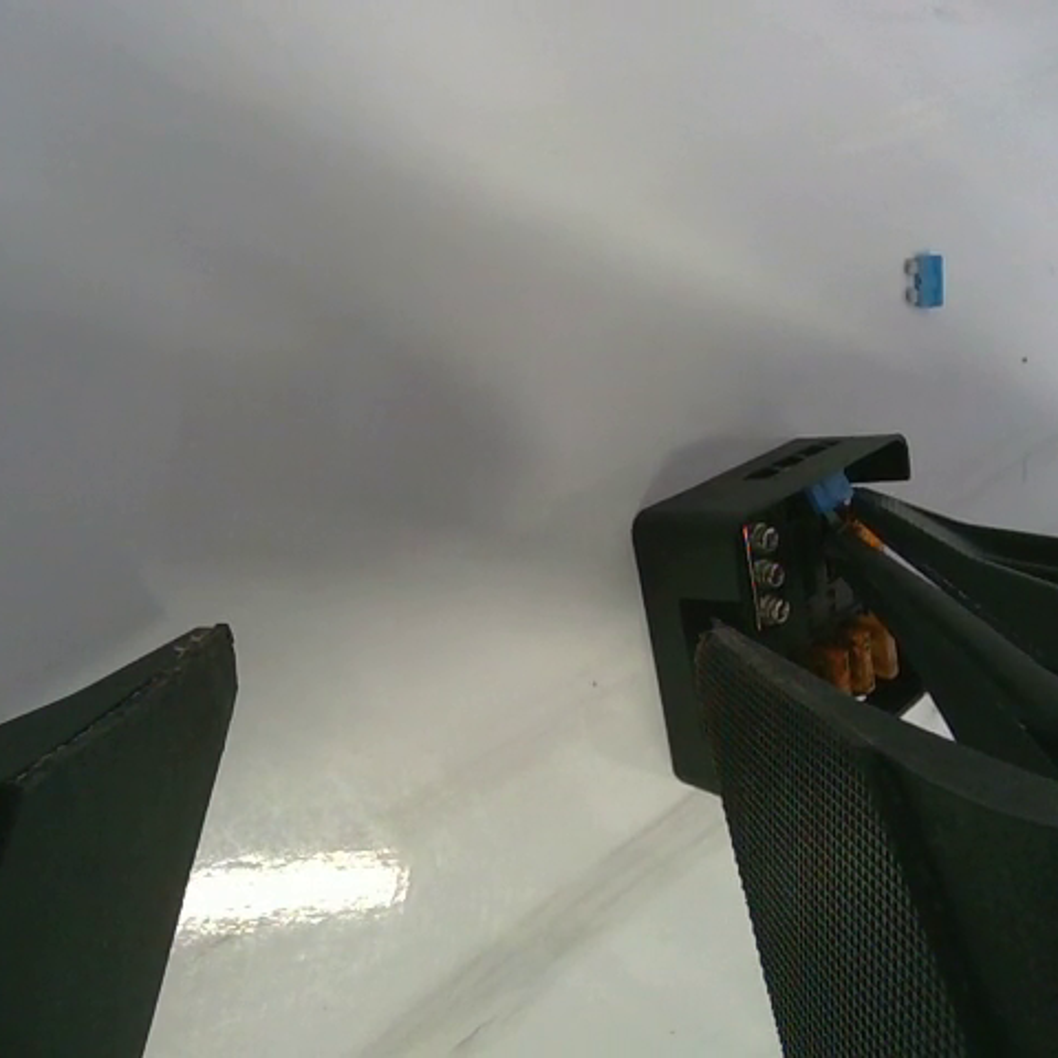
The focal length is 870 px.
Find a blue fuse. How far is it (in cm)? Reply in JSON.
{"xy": [929, 265], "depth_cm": 31.3}
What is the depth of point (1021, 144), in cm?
35.9
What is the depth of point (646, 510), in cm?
23.2
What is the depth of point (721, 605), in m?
0.22
